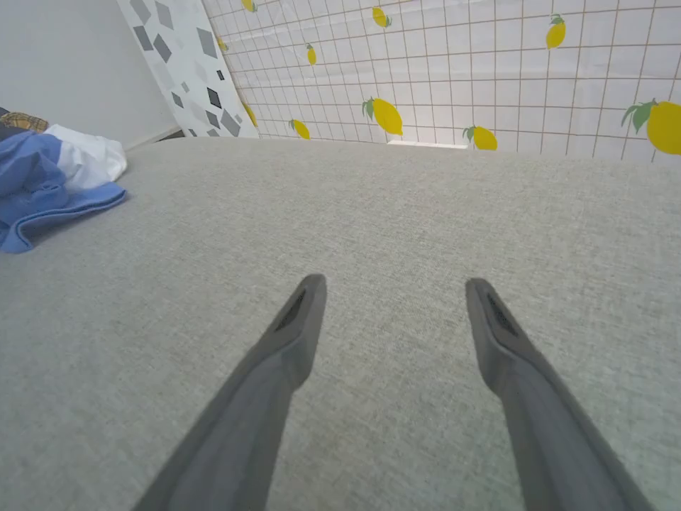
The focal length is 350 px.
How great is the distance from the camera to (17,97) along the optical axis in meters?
1.48

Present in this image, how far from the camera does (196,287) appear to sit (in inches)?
7.43

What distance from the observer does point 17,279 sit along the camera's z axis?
0.26 metres

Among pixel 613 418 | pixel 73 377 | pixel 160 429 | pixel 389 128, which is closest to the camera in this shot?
pixel 613 418

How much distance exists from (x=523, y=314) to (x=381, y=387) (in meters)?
0.06

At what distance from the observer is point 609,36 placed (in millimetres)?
491

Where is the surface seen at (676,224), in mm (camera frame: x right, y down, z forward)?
(153, -14, 139)

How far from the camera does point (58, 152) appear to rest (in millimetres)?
345

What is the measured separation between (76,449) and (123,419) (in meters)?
0.02

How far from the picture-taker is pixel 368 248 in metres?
0.18

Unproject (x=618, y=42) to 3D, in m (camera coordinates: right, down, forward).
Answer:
(0.436, -0.337, 0.487)

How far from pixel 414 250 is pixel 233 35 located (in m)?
1.13

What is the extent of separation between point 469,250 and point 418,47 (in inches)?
27.85

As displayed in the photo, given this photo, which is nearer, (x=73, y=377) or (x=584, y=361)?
(x=584, y=361)

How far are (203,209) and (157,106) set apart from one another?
6.264 ft

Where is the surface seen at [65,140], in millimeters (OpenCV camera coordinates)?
(-266, -112, 362)

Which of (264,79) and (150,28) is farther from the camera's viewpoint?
(150,28)

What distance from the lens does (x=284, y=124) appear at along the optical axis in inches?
44.67

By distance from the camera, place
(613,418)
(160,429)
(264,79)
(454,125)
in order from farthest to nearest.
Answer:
1. (264,79)
2. (454,125)
3. (160,429)
4. (613,418)

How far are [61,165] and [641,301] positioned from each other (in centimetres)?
44.2

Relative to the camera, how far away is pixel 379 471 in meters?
0.10

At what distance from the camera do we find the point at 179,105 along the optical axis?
4.821 ft
